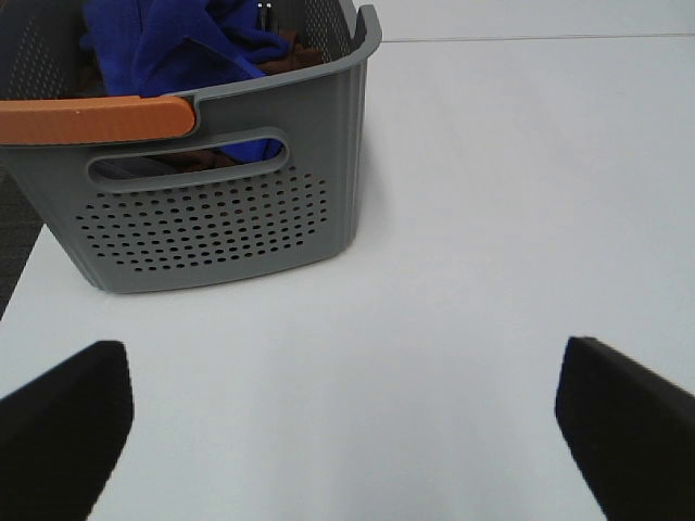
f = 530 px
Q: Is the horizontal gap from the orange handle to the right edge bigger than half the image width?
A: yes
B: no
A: A
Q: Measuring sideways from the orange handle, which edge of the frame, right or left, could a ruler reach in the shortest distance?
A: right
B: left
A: B
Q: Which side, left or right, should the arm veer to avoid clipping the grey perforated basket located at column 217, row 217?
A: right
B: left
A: A
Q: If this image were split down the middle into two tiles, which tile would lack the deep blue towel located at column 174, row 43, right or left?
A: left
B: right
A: B
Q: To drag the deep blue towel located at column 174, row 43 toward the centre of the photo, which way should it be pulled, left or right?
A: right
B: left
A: A
